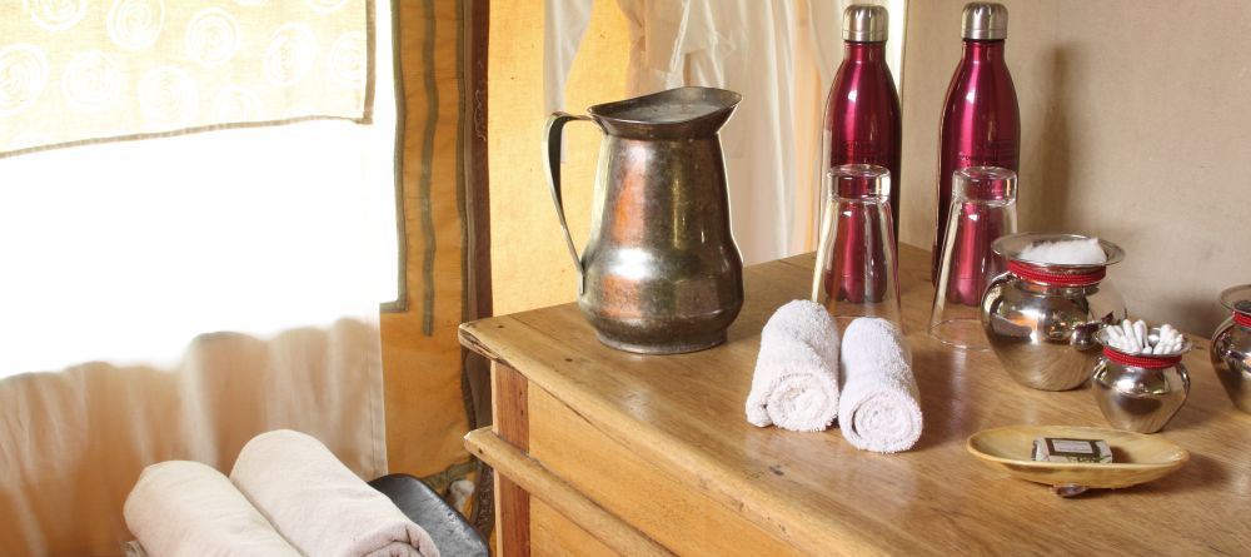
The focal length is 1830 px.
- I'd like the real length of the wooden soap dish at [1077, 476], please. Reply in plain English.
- It's about 0.5 ft long.
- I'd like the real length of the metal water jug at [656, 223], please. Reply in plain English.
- It's about 0.6 ft long.
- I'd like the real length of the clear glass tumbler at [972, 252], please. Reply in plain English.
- It's about 0.5 ft long.
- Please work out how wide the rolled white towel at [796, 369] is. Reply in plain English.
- That'd be about 0.2 ft.
